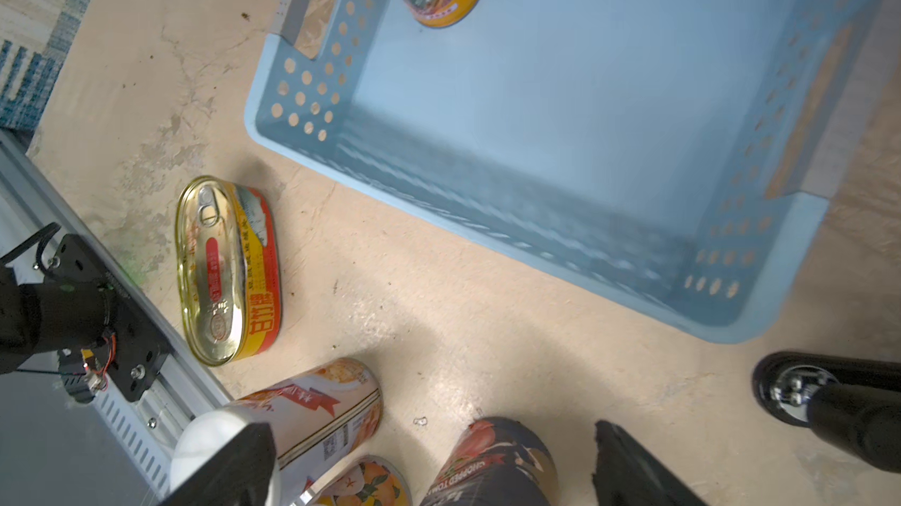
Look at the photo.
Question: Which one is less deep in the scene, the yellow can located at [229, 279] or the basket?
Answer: That's the basket.

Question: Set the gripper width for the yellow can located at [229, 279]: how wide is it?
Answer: I'd say 8.3 cm.

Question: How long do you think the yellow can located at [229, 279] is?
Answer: Roughly 13.8 cm.

